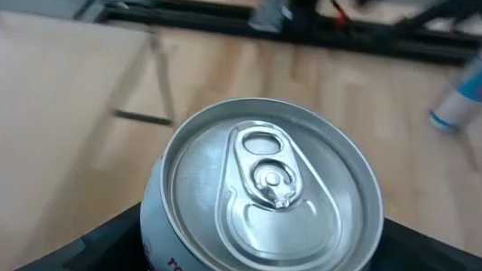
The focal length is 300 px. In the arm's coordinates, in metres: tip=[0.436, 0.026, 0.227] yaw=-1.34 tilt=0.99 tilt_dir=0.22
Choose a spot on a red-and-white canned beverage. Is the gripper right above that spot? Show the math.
Red-and-white canned beverage: pixel (262, 218)
Where the gripper would land: (246, 213)
Error right in the image ≈ 0.001 m
Error up in the image ≈ -0.017 m
Image right, in the arm's axes = (cos(yaw), sin(yaw)) = (cos(-1.34), sin(-1.34)) = (0.229, -0.973)
Image up, in the arm's axes = (-sin(yaw), cos(yaw)) = (0.973, 0.229)
Move = error right * image right + error up * image up = 0.001 * (0.229, -0.973) + (-0.017) * (0.973, 0.229) = (-0.016, -0.005) m
Target = tip + move = (0.436, 0.026) + (-0.016, -0.005) = (0.420, 0.021) m
Distance to move = sqrt((-0.016)^2 + (-0.005)^2) = 0.017 m
Lined up (within 0.02 m)? 0.017 < 0.02, so yes
